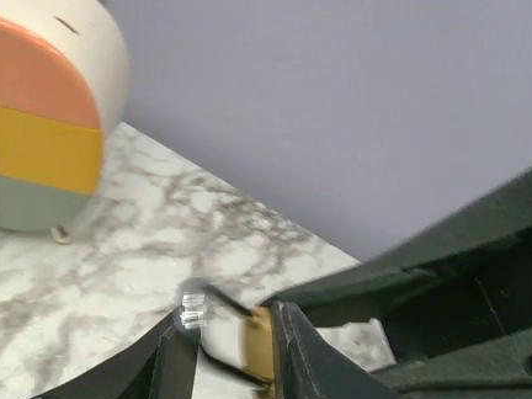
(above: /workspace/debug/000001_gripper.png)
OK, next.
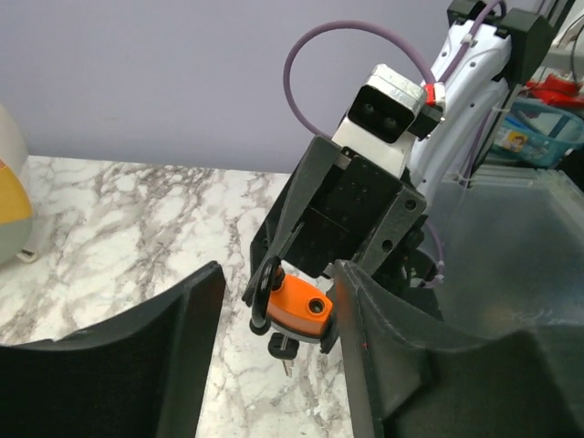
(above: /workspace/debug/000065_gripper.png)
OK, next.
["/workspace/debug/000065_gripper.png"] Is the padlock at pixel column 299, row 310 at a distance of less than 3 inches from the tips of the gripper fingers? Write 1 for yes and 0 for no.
1

